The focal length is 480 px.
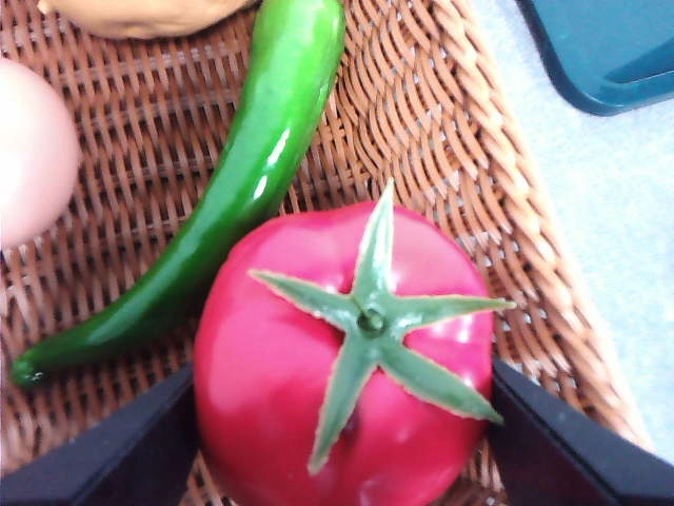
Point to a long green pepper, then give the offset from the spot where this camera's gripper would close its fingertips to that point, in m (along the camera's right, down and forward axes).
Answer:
(254, 179), offset (-0.030, -0.053, 0.028)

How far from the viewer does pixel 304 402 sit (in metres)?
0.100

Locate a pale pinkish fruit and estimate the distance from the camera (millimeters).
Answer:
(33,149), 139 millimeters

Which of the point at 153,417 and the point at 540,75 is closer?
the point at 153,417

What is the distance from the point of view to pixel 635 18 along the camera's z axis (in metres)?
0.230

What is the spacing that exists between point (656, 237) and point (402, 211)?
0.150 m

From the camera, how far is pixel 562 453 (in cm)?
8.1

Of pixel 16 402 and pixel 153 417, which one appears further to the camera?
pixel 16 402

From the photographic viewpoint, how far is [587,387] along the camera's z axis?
12.8 cm

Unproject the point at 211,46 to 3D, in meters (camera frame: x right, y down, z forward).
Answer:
(-0.052, -0.081, 0.187)

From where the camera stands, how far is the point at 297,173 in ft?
0.604

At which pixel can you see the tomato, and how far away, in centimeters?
(262, 378), 10.2 centimeters

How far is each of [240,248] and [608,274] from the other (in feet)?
0.532

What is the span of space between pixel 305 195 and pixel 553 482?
12.7 cm

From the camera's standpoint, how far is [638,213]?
8.37 inches

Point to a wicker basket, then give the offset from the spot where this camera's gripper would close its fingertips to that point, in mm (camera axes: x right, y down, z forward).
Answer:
[506,211], offset (45, -42, 14)

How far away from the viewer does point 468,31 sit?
143 mm

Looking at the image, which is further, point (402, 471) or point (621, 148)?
point (621, 148)

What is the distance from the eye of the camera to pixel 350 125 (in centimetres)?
18.8

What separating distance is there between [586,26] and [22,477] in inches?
10.31

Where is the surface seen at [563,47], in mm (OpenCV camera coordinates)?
(99, -93, 218)
